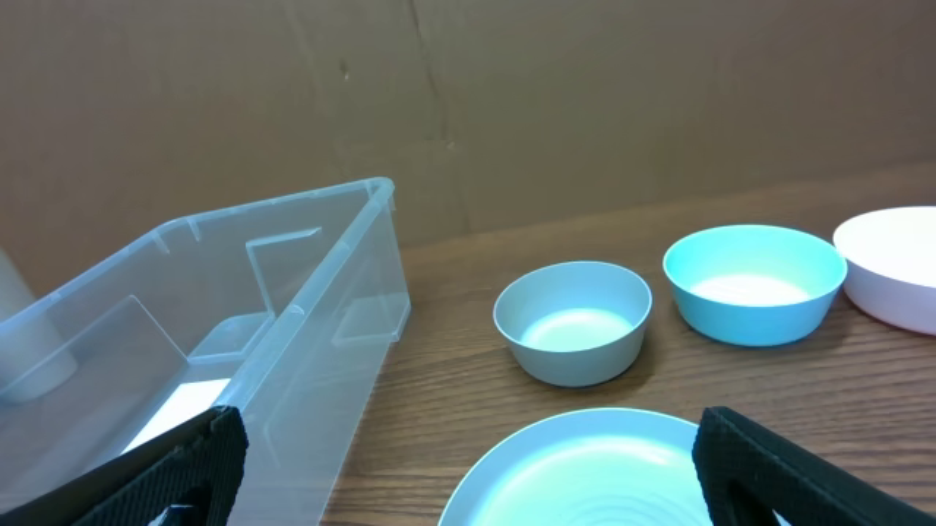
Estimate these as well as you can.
- How is the blue cup positioned relative to the gripper's fingertips? Answer with x, y, z in cm, where the camera axes are x right, y down, z forward.
= (25.2, -2.3, 31.2)
